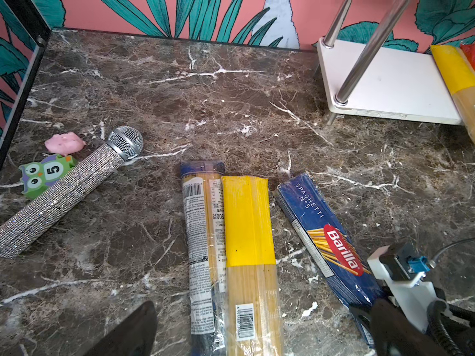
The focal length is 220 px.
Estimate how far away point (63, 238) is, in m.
0.32
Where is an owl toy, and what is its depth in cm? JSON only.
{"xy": [42, 173], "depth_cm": 33.5}
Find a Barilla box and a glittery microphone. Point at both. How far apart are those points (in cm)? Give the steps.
Barilla box: pixel (351, 281), depth ≈ 32.5 cm
Glittery microphone: pixel (38, 216), depth ≈ 29.5 cm
Offset in the image plane ≈ 44.7 cm
Depth offset = 32.5 - 29.5 = 3.0 cm
Distance = sqrt(offset in the image plane^2 + depth offset^2) = sqrt(44.7^2 + 3.0^2) = 44.8 cm
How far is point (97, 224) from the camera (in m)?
0.34
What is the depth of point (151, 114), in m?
0.43
